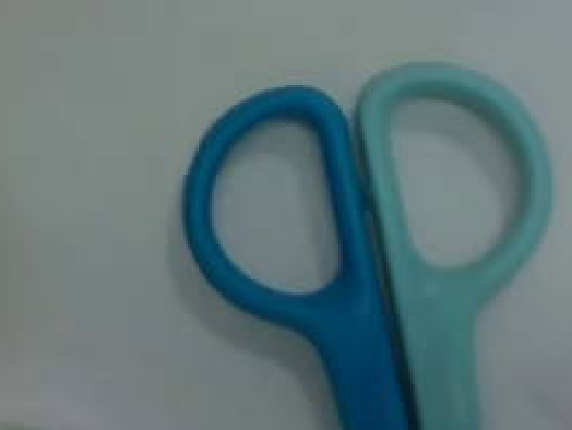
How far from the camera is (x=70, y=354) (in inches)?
7.89

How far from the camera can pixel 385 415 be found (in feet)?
0.633

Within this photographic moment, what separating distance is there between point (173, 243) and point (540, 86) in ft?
0.197

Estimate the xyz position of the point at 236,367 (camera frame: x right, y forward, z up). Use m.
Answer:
(-0.007, 0.200, -0.023)

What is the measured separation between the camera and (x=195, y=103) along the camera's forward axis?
20.4 centimetres

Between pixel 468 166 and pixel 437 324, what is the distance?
0.081 feet

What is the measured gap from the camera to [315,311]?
0.643 feet

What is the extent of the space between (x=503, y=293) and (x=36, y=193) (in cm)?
7.2

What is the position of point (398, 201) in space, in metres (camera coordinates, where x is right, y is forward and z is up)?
(0.017, 0.198, 0.002)

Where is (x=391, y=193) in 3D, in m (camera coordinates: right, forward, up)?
(0.016, 0.198, 0.003)

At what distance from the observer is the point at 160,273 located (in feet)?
0.661

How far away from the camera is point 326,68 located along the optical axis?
204mm

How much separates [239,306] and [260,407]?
1.5cm

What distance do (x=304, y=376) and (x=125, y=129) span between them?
46 mm

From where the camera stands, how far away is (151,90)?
20.4 cm

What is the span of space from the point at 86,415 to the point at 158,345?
1.5cm

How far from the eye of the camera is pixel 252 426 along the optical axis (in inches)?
7.83

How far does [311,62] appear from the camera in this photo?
204 millimetres
